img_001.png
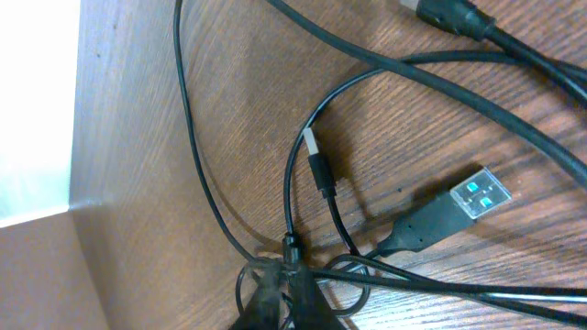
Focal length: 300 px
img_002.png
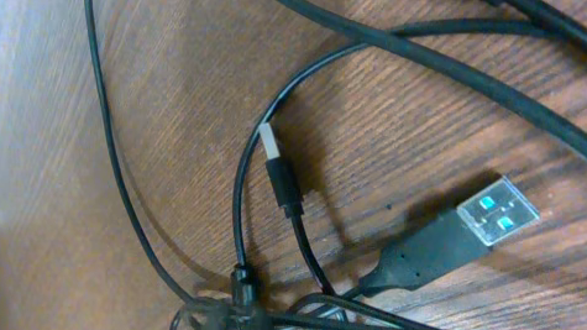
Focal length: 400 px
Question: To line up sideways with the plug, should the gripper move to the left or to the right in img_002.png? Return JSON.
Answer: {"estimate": "right"}

